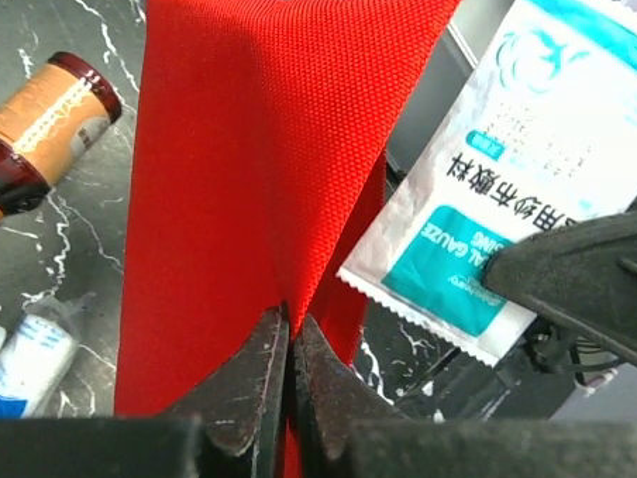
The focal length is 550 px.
- camera-to-point at (x=55, y=215) distance (cm): 30.0
- real distance the point at (x=426, y=255) to the point at (x=176, y=78) (cm): 9.5
- Euclidean distance the point at (x=496, y=413) to the point at (x=245, y=429) (cm): 48.1
